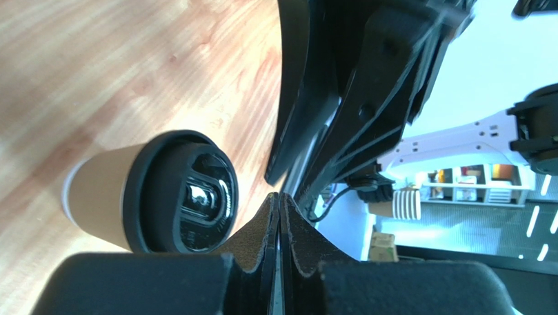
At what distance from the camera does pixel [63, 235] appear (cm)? Approximately 20.9 cm
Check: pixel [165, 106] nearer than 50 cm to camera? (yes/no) Yes
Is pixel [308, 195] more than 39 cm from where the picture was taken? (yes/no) No
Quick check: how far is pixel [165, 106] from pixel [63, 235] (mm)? Approximately 138 mm
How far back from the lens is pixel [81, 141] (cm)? Approximately 22.1 cm
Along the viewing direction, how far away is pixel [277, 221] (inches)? Approximately 4.1 in
